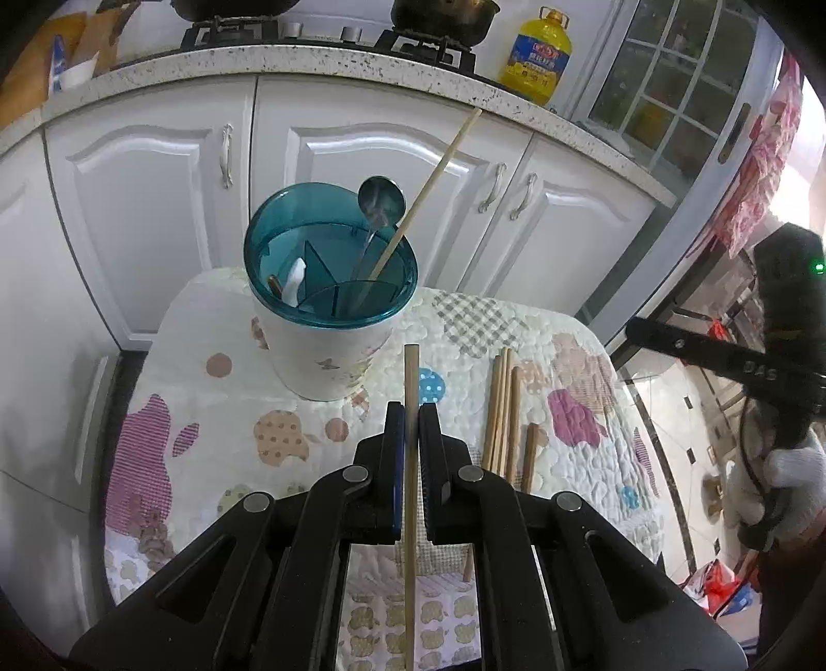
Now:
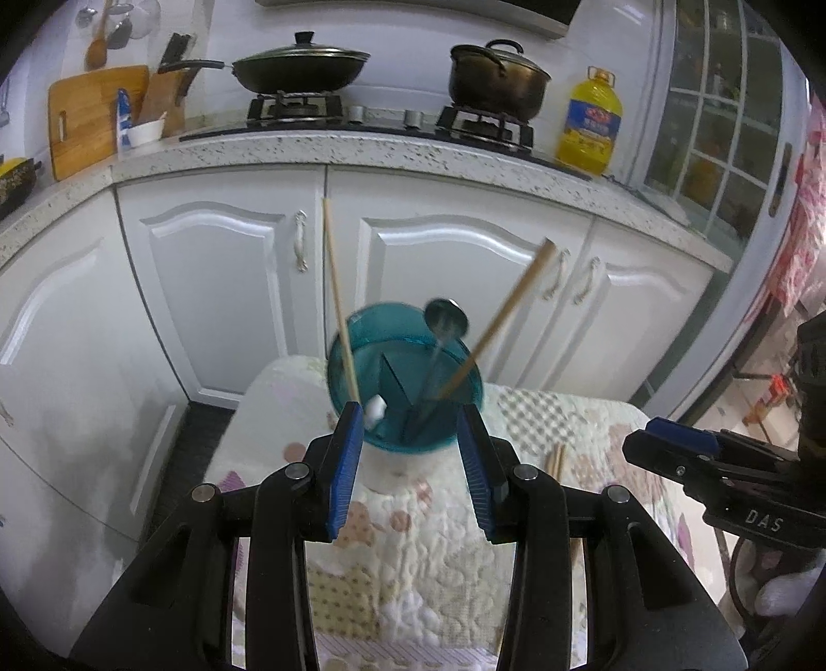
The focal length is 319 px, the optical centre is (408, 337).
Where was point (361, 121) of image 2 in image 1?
[296, 37]
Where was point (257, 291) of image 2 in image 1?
[181, 214]
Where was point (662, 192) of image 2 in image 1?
[606, 127]
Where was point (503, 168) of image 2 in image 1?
[440, 77]
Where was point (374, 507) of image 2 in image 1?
[305, 416]
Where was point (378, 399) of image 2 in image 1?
[299, 260]
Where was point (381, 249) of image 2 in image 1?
[309, 158]
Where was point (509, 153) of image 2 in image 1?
[447, 69]
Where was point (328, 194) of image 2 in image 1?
[257, 106]
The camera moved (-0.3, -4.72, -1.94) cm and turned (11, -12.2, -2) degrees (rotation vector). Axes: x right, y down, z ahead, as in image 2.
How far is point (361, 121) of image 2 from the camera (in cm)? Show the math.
Match in image 1: (296, 37)
Lens distortion: too large to triangulate
Estimated depth ~ 44.5 cm
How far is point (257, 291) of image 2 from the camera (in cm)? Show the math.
Match in image 1: (181, 214)
Lens distortion: too large to triangulate
Estimated depth ~ 54.2 cm
